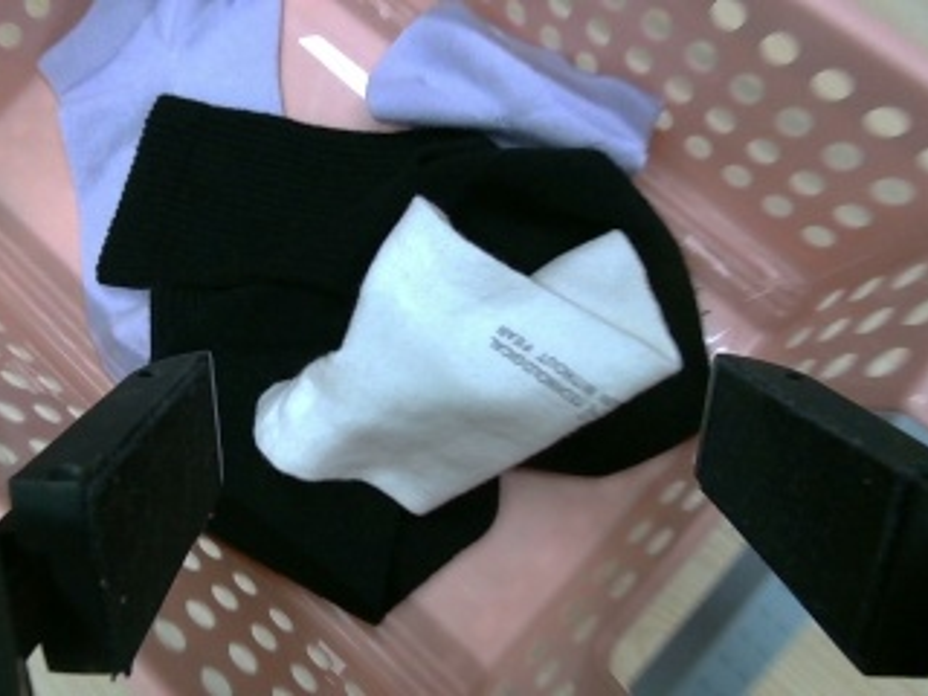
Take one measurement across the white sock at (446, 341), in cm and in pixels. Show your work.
Real span ~ 11.8 cm
Opposite edges: (261, 448), (626, 239)
Apparent span = sqrt((626 - 261)**2 + (448 - 239)**2) = 421 px
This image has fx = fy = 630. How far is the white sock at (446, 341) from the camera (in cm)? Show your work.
Distance = focal length * real span / apparent span = 630 * 11.8 / 421 = 17.7 cm
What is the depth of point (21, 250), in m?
0.230
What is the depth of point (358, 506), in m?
0.186
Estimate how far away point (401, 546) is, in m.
0.190
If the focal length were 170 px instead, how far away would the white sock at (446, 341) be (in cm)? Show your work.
Distance = focal length * real span / apparent span = 170 * 11.8 / 421 = 4.8 cm
